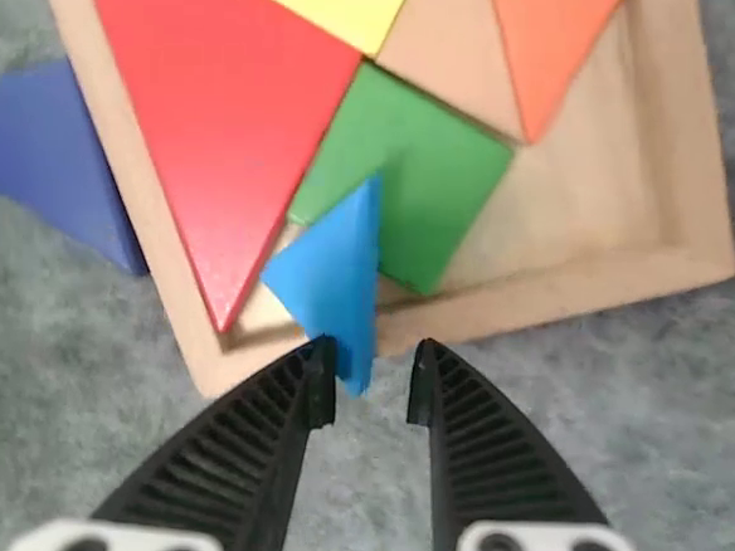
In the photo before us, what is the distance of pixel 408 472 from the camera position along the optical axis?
0.489 ft

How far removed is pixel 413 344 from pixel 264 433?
4.8cm

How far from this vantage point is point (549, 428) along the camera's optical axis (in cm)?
14.1

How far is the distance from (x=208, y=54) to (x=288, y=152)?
1.01 inches

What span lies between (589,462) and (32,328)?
146 millimetres

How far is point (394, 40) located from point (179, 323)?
79 mm

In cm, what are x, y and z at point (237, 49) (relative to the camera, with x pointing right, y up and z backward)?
(-2.7, 4.7, -11.7)

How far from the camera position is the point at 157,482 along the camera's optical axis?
85 mm

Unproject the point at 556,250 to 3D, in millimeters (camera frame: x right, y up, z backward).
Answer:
(42, 6, -128)

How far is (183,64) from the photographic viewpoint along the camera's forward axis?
0.388 feet

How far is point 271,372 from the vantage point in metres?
0.109

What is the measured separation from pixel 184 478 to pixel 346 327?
0.141 feet

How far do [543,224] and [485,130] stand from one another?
2.5cm

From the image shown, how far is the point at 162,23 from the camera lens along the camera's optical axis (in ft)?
0.383

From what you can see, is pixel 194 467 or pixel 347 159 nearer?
pixel 194 467

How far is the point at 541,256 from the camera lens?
12.9 centimetres

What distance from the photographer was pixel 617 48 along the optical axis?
0.116m

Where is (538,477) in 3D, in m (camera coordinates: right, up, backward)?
(0.026, -0.031, -0.088)

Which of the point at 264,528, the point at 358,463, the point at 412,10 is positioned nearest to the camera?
the point at 264,528

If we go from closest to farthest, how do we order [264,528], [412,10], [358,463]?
[264,528] → [412,10] → [358,463]

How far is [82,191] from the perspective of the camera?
126 millimetres

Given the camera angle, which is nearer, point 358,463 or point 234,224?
point 234,224
